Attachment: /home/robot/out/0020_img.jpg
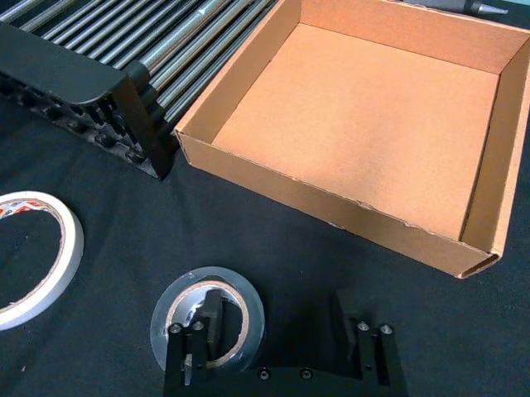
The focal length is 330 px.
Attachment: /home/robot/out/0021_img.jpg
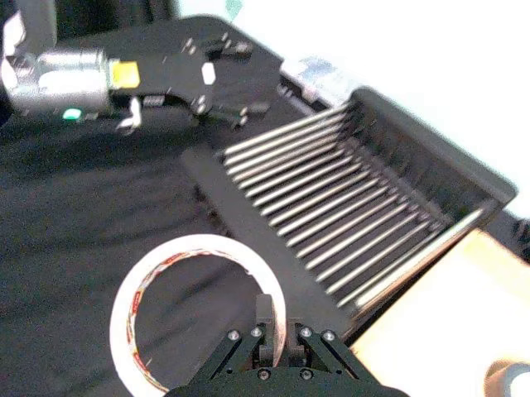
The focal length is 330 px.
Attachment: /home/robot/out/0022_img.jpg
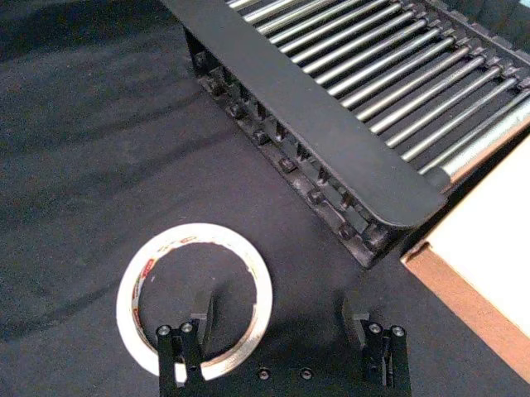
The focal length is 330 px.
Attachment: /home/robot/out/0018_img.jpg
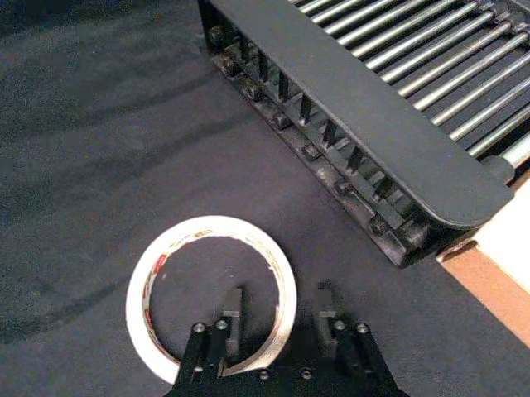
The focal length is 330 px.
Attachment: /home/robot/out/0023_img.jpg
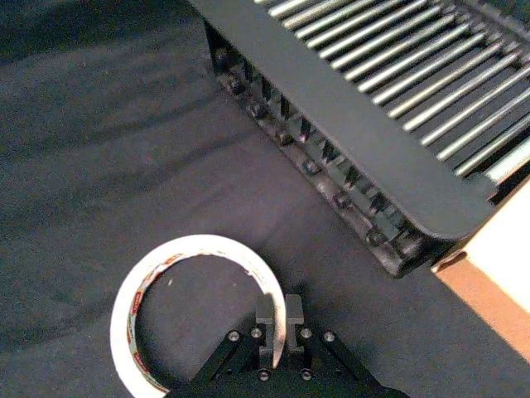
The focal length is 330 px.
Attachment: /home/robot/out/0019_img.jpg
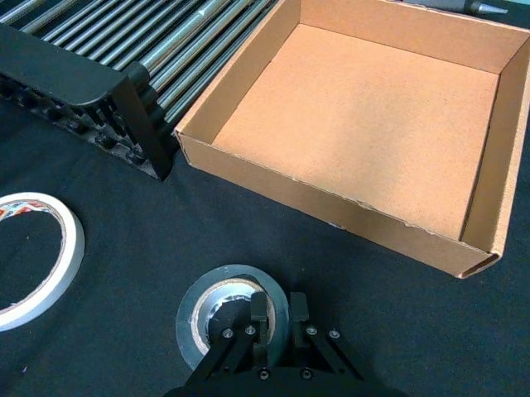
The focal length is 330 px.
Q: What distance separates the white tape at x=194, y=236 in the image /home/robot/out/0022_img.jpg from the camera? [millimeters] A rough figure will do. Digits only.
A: 219
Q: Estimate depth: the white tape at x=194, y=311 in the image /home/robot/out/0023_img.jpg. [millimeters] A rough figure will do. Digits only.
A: 197
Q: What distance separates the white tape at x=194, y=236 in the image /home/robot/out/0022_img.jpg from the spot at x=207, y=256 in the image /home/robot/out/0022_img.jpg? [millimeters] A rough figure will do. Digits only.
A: 16
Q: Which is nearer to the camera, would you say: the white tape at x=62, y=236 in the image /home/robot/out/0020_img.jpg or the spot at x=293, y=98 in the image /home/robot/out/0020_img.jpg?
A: white tape at x=62, y=236 in the image /home/robot/out/0020_img.jpg
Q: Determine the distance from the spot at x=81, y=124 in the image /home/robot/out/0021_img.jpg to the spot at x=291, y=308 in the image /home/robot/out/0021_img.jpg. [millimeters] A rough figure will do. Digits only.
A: 429
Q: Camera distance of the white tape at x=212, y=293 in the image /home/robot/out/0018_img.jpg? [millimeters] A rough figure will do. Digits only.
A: 188
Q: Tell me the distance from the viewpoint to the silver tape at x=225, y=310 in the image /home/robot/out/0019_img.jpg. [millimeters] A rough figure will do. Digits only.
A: 187
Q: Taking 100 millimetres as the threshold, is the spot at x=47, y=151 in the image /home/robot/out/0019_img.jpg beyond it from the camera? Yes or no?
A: Yes.
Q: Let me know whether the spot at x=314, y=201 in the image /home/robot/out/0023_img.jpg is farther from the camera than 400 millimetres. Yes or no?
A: No.
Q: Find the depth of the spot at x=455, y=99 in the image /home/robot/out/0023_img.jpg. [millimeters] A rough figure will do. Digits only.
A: 249
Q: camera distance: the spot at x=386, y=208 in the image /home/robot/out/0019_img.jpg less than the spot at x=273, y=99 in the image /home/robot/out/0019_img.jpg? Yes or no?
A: Yes.
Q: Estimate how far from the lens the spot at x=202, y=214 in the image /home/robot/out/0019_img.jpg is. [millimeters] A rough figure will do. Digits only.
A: 226
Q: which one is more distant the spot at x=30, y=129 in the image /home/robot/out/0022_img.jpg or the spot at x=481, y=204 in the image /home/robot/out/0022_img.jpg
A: spot at x=30, y=129 in the image /home/robot/out/0022_img.jpg
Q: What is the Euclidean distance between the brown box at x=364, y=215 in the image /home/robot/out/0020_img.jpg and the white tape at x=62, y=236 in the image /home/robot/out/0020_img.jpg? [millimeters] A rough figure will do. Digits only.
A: 191
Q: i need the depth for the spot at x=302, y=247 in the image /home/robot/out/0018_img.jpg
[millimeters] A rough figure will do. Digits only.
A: 199
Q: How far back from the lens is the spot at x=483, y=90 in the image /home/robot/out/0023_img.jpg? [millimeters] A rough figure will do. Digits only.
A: 265
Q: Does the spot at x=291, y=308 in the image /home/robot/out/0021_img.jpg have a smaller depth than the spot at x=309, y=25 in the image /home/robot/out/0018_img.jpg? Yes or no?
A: No.
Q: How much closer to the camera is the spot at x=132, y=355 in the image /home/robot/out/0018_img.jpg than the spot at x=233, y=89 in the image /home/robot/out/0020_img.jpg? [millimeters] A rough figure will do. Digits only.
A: 83
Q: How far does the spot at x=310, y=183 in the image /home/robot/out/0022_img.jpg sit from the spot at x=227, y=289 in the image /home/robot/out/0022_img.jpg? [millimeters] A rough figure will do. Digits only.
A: 93
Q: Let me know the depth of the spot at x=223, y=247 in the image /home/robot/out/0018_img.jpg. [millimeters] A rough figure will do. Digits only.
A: 200
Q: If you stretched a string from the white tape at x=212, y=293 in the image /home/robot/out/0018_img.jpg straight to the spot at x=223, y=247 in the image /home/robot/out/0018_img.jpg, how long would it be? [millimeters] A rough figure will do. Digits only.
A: 29
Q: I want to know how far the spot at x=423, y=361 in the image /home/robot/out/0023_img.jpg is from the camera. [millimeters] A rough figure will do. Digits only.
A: 180
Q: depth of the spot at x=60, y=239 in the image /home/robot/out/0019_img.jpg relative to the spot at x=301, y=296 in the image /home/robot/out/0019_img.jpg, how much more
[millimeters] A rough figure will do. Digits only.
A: 50
